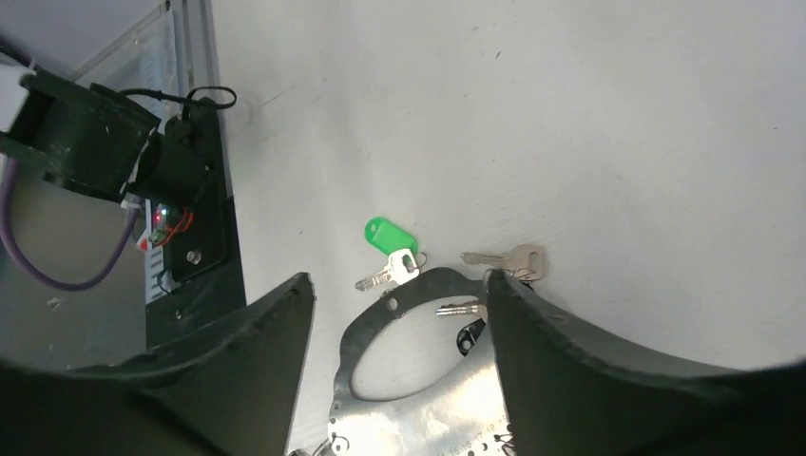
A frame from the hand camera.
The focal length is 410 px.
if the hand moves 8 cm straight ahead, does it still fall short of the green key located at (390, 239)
yes
